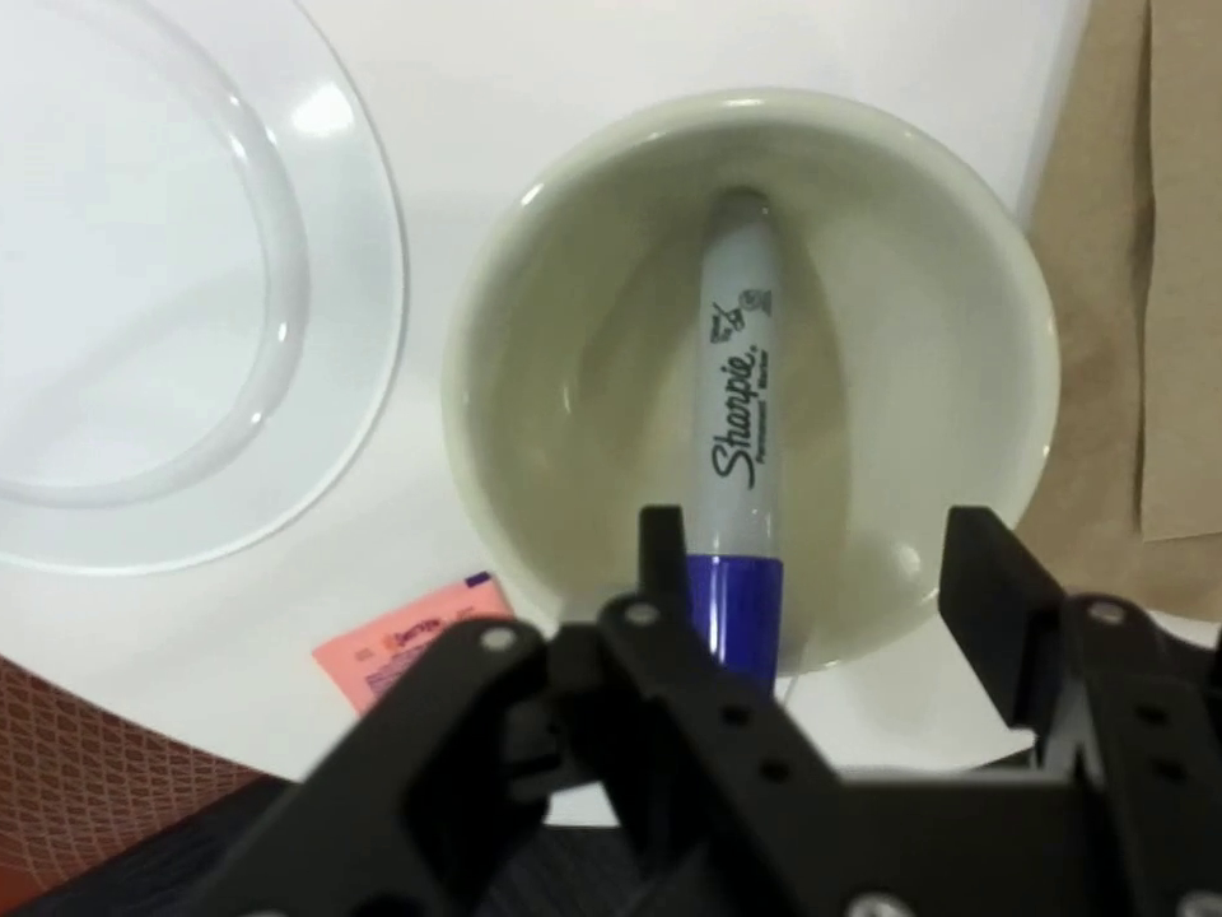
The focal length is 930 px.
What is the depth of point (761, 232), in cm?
22.7
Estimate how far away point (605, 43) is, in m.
0.23
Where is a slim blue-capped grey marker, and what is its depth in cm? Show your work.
Pixel: (735, 432)
Edge pixels: (696, 443), (773, 443)
Apparent span = 773 - 696 = 77 px
Actual span ≈ 1.8 cm
Distance from the camera = focal length * actual span / apparent span = 930 * 1.8 / 77 = 21.7 cm
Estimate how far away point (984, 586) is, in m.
0.15
